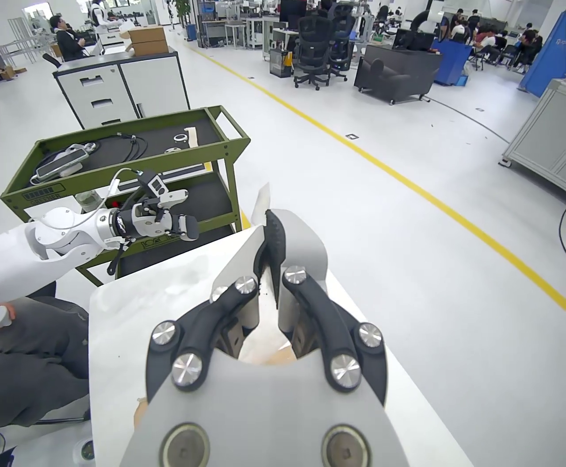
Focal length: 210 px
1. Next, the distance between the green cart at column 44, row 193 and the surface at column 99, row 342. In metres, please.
About 0.44 meters.
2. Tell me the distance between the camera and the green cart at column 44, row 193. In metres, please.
About 0.54 meters.
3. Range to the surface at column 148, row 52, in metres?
About 1.20 meters.
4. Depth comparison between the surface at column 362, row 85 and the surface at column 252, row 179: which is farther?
The surface at column 362, row 85.
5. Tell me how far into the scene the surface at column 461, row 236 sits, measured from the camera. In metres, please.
About 1.35 meters.
